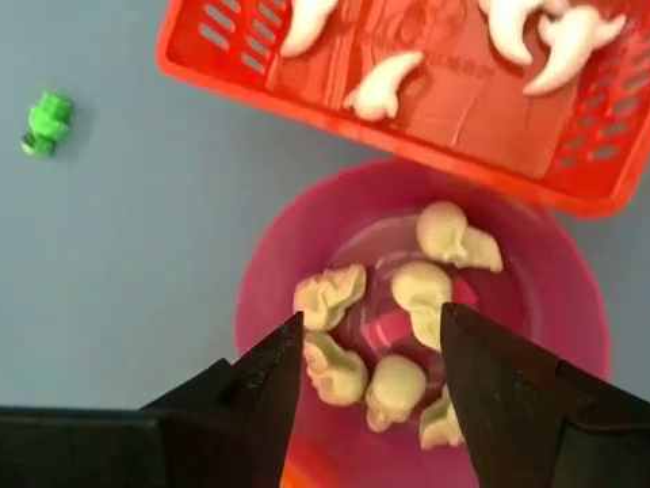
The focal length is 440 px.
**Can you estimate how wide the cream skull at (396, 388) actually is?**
1.9 cm

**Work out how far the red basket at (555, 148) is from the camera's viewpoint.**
16.8 cm

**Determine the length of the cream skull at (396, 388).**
3.2 cm

